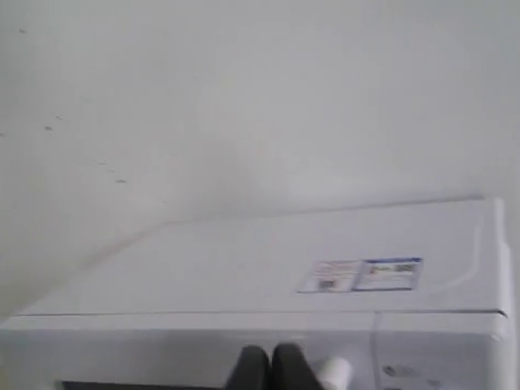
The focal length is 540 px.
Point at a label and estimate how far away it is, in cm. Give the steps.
Position in the image: (375, 273)
Edges: (305, 277), (418, 273)
Size in pixels = √((418 - 305)² + (277 - 273)²) = 113 px
Real size ≈ 9.4 cm
Distance = focal length × real size / size in pixels = 540 × 9.4 / 113 = 44.9 cm
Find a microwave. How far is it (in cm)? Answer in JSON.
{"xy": [392, 295], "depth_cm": 39.9}
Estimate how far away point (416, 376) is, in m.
0.352
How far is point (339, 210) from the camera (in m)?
0.669
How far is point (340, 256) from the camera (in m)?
0.504
